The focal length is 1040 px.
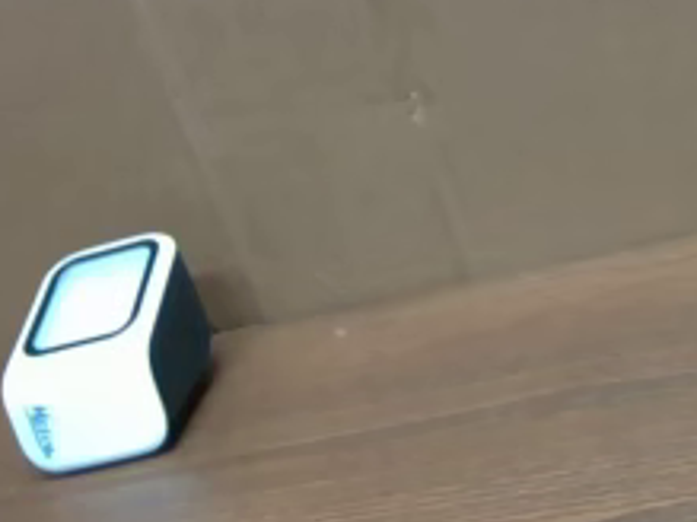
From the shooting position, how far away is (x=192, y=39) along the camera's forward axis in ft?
2.103

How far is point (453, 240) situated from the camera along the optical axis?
647mm

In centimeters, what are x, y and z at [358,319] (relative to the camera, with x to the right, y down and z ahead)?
(0.9, 3.8, 65.9)

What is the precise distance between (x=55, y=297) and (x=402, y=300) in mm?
205

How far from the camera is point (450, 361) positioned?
562 millimetres

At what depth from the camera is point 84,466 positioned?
59.5cm

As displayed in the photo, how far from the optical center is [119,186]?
702 mm

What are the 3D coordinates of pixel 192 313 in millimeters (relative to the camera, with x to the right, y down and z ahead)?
(-91, 33, 650)

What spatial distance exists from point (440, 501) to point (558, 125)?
0.251 metres

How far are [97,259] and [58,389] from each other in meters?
0.101

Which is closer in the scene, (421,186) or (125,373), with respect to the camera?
(125,373)

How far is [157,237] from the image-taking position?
2.127ft

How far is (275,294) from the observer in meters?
0.704

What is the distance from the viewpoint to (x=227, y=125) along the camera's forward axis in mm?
659

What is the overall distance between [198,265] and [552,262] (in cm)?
23.7

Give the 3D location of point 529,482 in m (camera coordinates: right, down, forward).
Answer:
(0.078, 0.095, 0.433)

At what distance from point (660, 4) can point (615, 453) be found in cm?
26.0

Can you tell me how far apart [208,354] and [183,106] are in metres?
0.154

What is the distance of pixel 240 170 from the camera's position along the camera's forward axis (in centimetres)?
67.0
